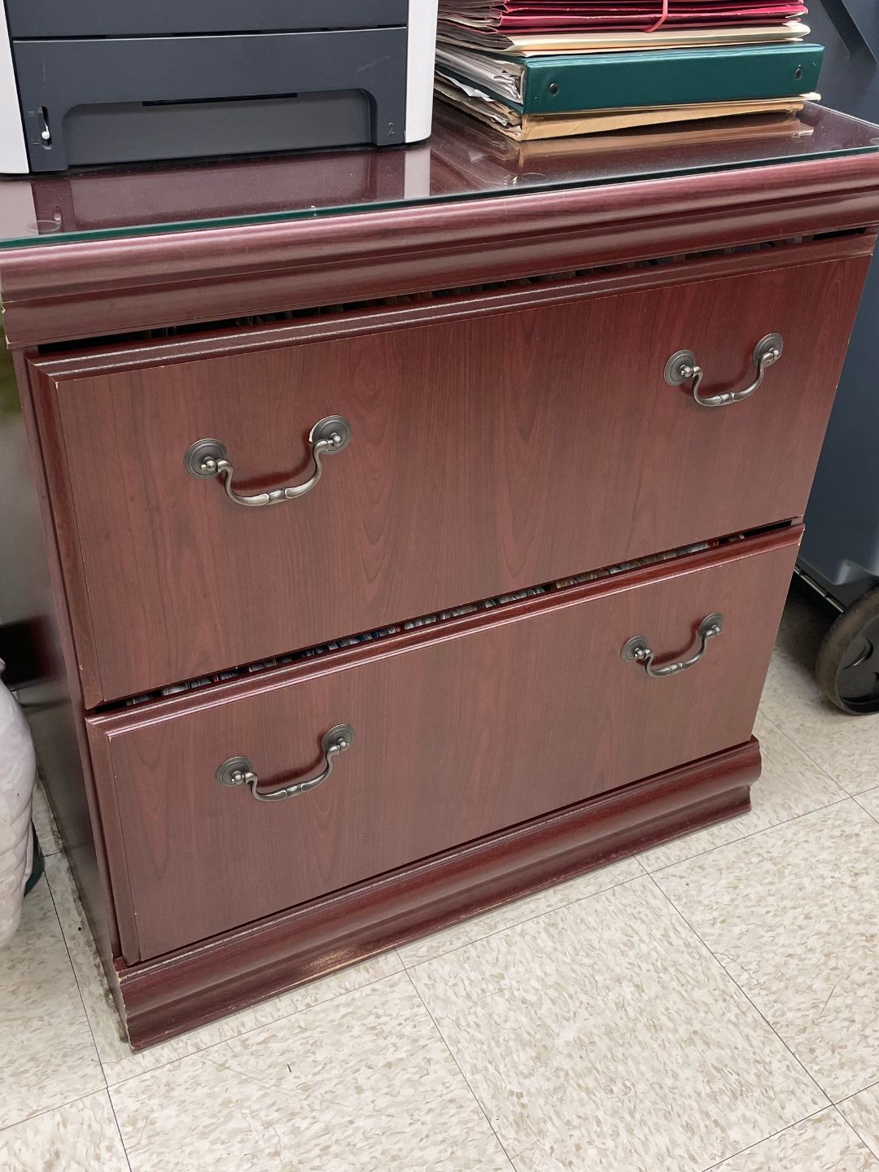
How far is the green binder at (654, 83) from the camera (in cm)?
83.0
